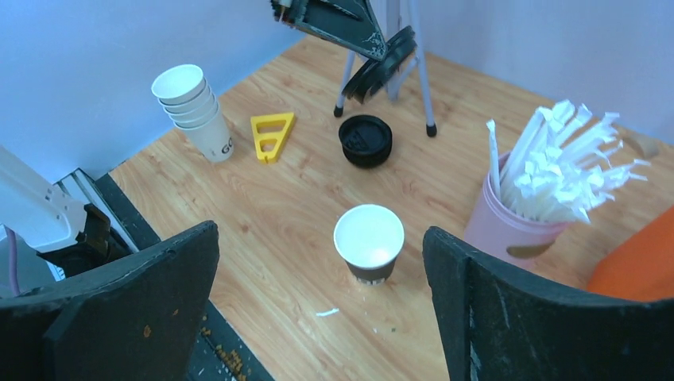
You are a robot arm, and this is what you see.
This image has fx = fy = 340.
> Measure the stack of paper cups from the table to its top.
7.1 inches.
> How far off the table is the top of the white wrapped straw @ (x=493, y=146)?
8.4 inches.
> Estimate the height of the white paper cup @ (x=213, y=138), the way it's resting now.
3.9 inches.
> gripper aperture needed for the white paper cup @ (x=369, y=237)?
3.6 inches.
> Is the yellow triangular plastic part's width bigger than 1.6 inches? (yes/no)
Yes.
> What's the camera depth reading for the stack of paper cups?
21.4 inches.
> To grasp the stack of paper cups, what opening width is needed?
3.2 inches.
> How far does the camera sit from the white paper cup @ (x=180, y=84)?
22.6 inches.
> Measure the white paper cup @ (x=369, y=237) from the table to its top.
4.2 inches.
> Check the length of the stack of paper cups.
7.6 inches.
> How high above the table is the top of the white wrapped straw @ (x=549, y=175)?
9.2 inches.
